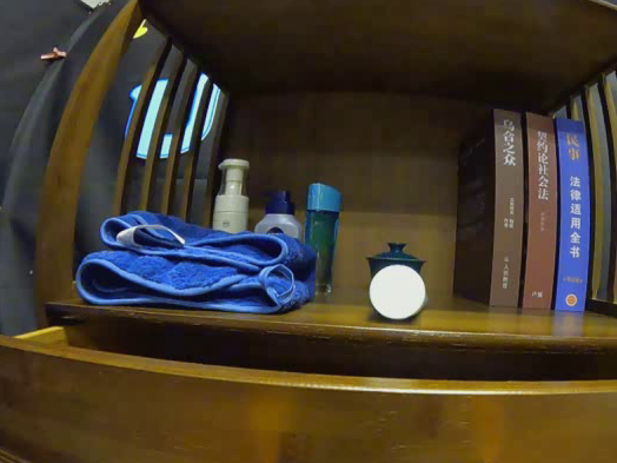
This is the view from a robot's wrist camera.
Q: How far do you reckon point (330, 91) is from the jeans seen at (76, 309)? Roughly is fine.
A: not found
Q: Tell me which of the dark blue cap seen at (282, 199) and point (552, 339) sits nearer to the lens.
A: point (552, 339)
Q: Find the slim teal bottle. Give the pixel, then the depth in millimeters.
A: (322, 236), 435 millimetres
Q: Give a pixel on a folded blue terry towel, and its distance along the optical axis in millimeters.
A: (188, 265), 263 millimetres
